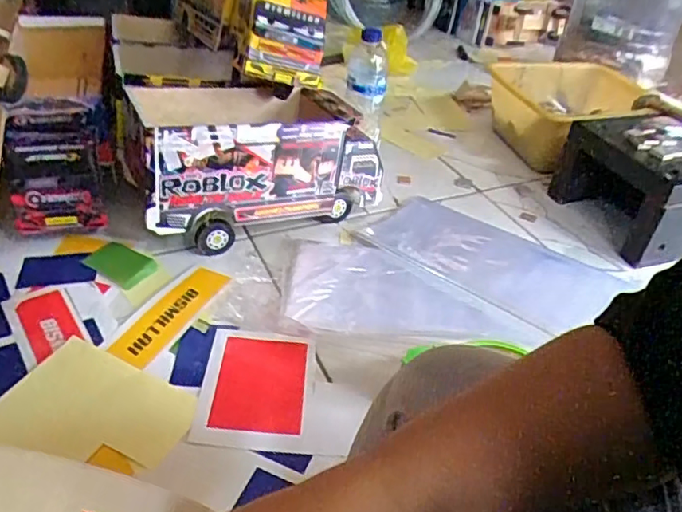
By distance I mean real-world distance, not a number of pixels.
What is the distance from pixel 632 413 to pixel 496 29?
5.745ft

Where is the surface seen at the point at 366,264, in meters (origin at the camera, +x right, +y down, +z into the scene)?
(0.033, 0.011, 0.746)

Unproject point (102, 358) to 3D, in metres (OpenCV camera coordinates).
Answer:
(-0.246, 0.105, 0.582)

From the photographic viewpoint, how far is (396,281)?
0.725 metres

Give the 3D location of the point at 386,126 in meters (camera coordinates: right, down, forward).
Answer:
(0.090, -0.260, 1.136)

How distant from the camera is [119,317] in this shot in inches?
24.85

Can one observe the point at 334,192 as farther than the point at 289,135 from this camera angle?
Yes

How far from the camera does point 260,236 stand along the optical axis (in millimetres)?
773

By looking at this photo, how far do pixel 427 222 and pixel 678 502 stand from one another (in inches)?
22.34

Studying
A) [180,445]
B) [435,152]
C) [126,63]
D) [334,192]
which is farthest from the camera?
[435,152]

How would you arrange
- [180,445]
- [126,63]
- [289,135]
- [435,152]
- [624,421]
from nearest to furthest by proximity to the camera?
1. [624,421]
2. [180,445]
3. [289,135]
4. [126,63]
5. [435,152]

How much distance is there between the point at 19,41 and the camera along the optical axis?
0.838 metres

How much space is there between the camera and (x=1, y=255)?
0.700 meters

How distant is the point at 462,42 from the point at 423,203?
968mm

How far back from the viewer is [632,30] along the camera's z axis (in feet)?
4.220

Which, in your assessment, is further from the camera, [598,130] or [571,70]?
[571,70]

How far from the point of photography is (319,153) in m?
0.716

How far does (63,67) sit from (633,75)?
3.916 ft

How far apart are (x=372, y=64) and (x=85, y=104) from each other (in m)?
0.413

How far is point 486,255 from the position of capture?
30.98 inches

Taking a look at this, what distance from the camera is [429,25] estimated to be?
66.98 inches

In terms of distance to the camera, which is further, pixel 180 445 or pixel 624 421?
pixel 180 445

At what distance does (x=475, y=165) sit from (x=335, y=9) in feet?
2.164
